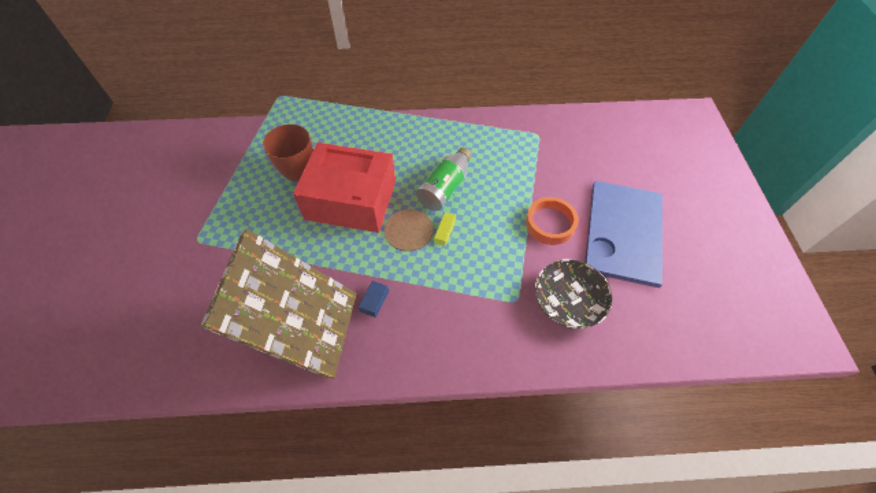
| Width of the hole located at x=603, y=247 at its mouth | 4.2 centimeters |
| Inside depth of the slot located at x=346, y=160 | 1.0 centimeters |
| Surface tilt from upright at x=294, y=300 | 38° |
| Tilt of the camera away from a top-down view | 32° |
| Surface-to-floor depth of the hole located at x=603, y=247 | 1.1 centimeters |
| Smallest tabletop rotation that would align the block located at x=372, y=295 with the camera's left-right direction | 69° |
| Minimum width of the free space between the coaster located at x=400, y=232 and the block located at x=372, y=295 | 8.2 centimeters |
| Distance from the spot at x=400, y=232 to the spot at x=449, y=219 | 9.4 centimeters |
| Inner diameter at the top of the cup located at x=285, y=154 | 8.4 centimeters |
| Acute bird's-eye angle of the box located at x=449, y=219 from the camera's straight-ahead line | 18° |
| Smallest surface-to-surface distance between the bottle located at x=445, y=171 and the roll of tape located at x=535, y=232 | 13.8 centimeters |
